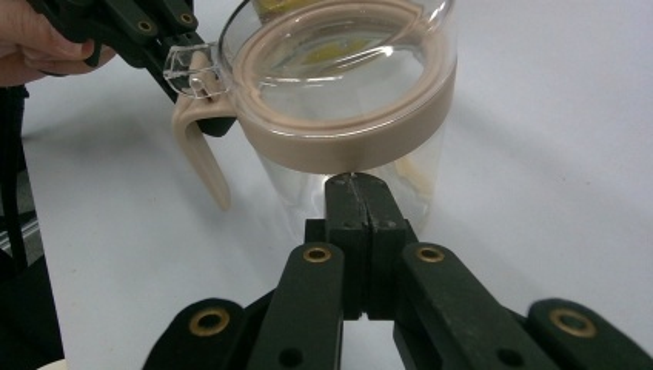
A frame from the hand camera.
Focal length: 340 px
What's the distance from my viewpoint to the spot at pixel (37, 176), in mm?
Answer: It's 254 millimetres away.
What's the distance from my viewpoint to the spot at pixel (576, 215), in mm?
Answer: It's 161 millimetres away.
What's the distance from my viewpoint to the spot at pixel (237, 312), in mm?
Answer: It's 56 millimetres away.
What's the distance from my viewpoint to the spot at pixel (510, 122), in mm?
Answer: It's 202 millimetres away.
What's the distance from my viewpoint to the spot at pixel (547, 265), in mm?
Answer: It's 150 millimetres away.
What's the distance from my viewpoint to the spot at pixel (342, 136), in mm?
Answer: It's 95 millimetres away.
